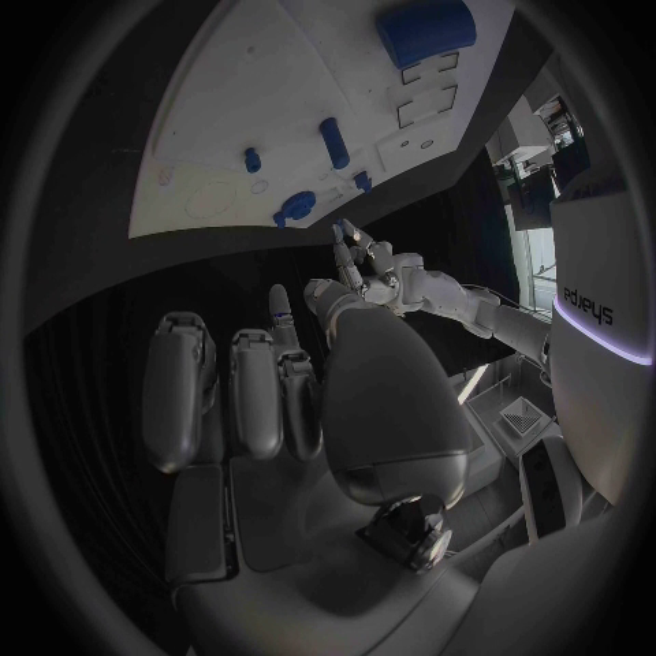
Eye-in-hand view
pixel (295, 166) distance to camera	7.2 in
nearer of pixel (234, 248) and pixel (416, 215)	pixel (234, 248)
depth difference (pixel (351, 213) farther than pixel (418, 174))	5.9 in
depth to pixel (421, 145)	8.3 in
